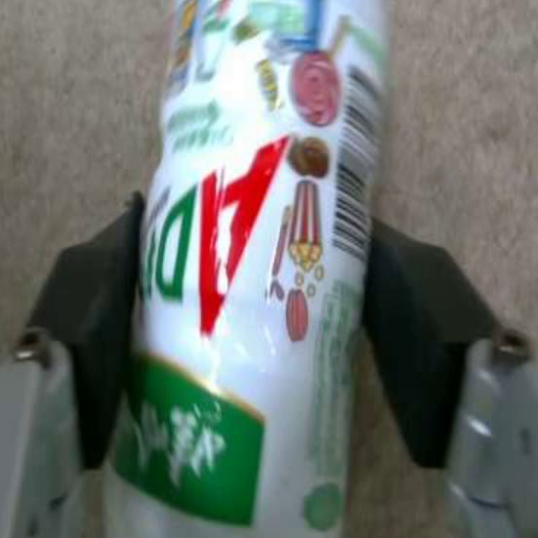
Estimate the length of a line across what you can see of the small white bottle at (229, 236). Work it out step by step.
Physical size ≈ 5.3 cm
Opposite edges: (140, 228), (368, 250)
Apparent size = √((368 − 140)² + (250 − 228)²) = 229 px
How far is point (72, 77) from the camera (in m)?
0.15
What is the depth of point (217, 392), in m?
0.09
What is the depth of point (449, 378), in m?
0.09
